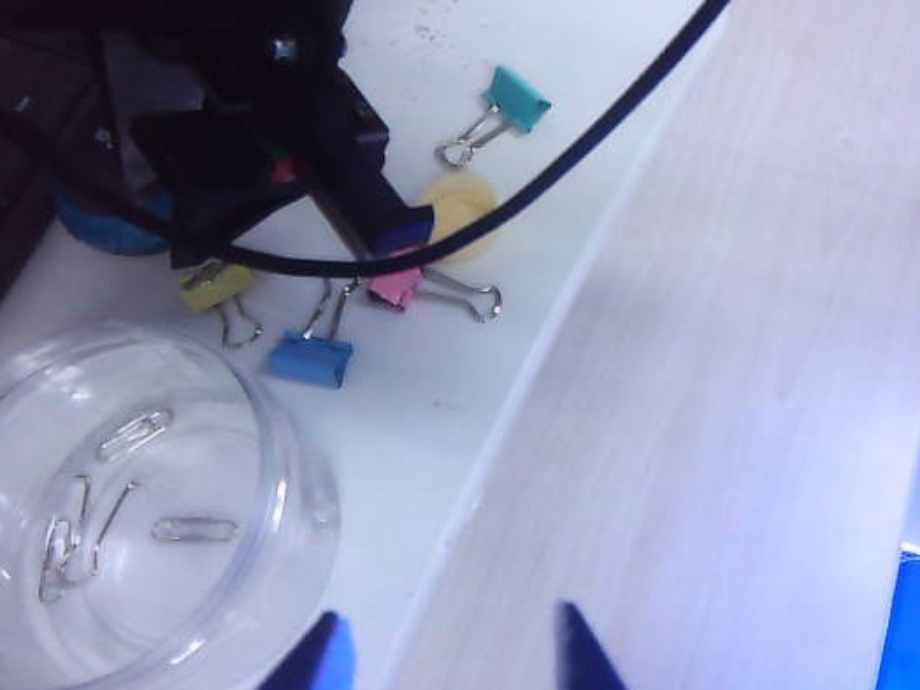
What lateral offset do the fingertips have to make up to be aligned with the keyboard @ (37, 76)? Left 19.4 cm.
Tell me the distance between the camera and the keyboard @ (37, 76). 32.6 cm.
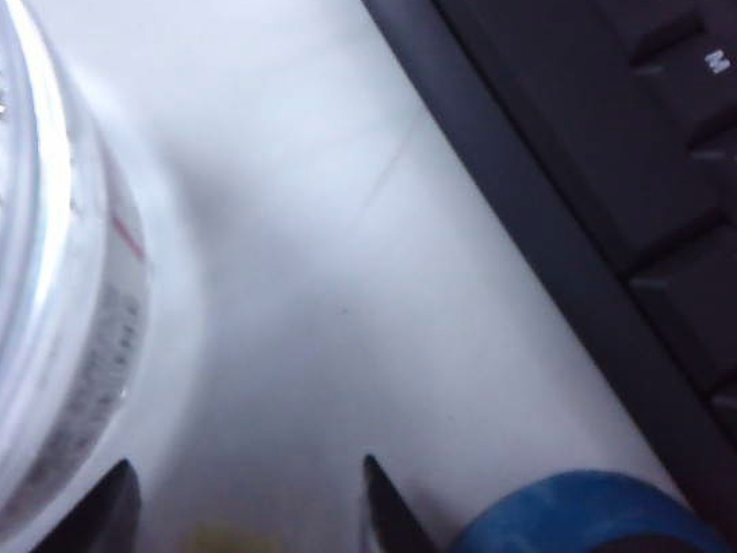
What lateral offset do the fingertips have to make up to be aligned with the keyboard @ (591, 12)? Right 6.1 cm.
Tell me the distance between the camera and the keyboard @ (591, 12). 11.9 cm.
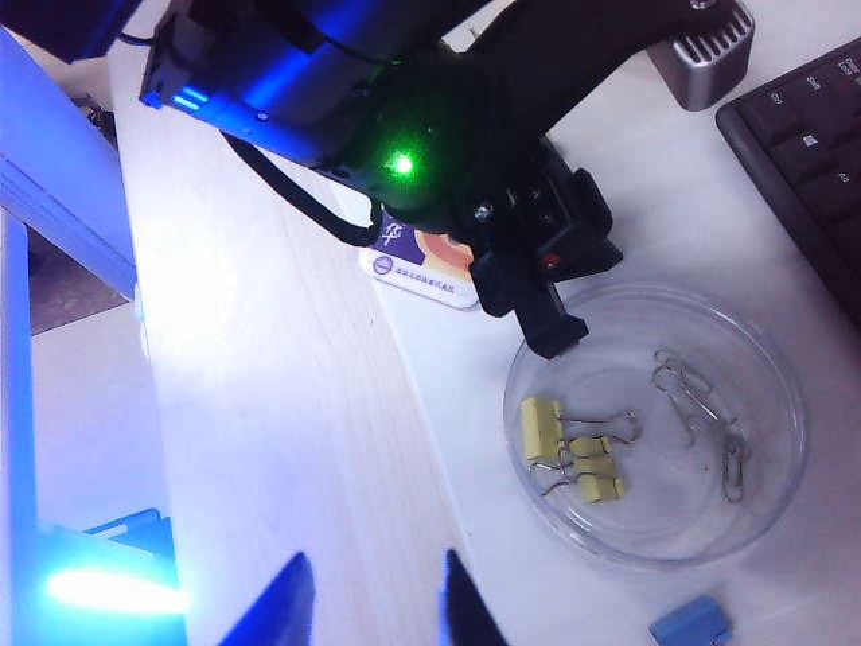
What lateral offset do the fingertips have to make up to be aligned with the yellow clip @ (540, 413)? Right 5.0 cm.
Tell me the distance between the camera and the keyboard @ (794, 131). 29.0 cm.
